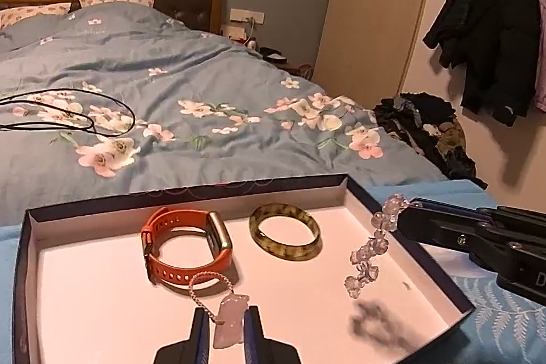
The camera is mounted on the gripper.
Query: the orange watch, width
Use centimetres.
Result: 6.1 cm
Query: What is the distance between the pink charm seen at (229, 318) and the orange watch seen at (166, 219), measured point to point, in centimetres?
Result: 13.7 cm
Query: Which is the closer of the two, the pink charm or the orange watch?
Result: the pink charm
